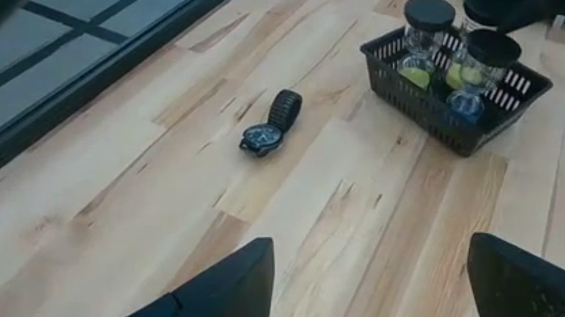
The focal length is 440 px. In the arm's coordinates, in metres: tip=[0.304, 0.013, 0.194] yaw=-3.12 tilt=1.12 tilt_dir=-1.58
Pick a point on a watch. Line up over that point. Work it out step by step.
Watch: at (262, 136)
Where the gripper would land: below the image
Offset right in the image ≈ -0.068 m
Offset up in the image ≈ 0.241 m
Image right, in the arm's axes = (cos(yaw), sin(yaw)) = (cos(-3.12), sin(-3.12)) = (-1.000, -0.022)
Image up, in the arm's axes = (-sin(yaw), cos(yaw)) = (0.022, -1.000)
Move = offset right × image right + offset up × image up = -0.068 × (-1.000, -0.022) + 0.241 × (0.022, -1.000) = (0.073, -0.240) m
New position = tip + move = (0.304, 0.013) + (0.073, -0.240) = (0.377, -0.227) m
Distance to move = √(0.073² + (-0.240)²) = 0.251 m
Lined up before the move (within 0.02 m)? 0.251 ≥ 0.02, so no
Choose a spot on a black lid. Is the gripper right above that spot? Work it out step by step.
Black lid: at (431, 14)
Where the gripper would land: below the image
Offset right in the image ≈ 0.080 m
Offset up in the image ≈ 0.314 m
Image right, in the arm's axes = (cos(yaw), sin(yaw)) = (cos(-3.12), sin(-3.12)) = (-1.000, -0.022)
Image up, in the arm's axes = (-sin(yaw), cos(yaw)) = (0.022, -1.000)
Move = offset right × image right + offset up × image up = 0.080 × (-1.000, -0.022) + 0.314 × (0.022, -1.000) = (-0.073, -0.316) m
New position = tip + move = (0.304, 0.013) + (-0.073, -0.316) = (0.231, -0.303) m
Distance to move = √((-0.073)² + (-0.316)²) = 0.324 m
Lined up (within 0.02 m)? 0.324 ≥ 0.02, so no
